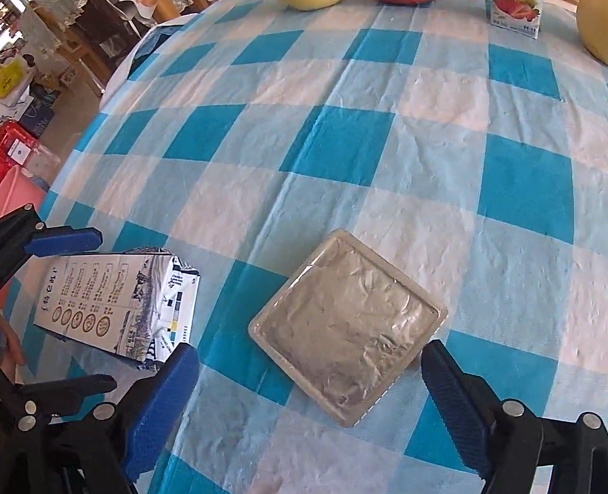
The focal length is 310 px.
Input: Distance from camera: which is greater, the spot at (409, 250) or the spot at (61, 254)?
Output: spot at (61, 254)
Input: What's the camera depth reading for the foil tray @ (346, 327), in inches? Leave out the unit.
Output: 4.8
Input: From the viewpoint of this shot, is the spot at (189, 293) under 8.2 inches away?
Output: yes
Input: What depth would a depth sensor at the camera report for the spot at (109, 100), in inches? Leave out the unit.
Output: 13.5
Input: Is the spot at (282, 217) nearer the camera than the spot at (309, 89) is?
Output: yes
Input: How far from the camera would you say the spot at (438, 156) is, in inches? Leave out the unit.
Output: 5.9
